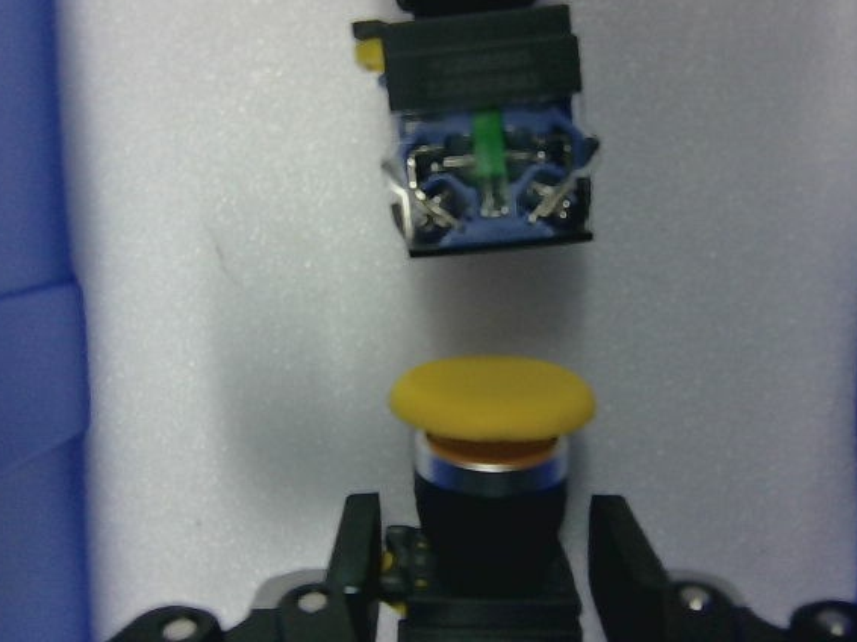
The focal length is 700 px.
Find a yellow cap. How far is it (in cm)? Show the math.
Location: (485, 398)
Edge pixels: (391, 398), (592, 398)
Apparent span = 592 − 391 = 201 px
True span ≈ 3.8 cm
Depth = focal length × true span / apparent span = 700 × 3.8 / 201 = 13.2 cm
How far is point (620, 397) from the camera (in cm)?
15.3
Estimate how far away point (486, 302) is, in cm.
15.1
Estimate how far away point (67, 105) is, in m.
0.146
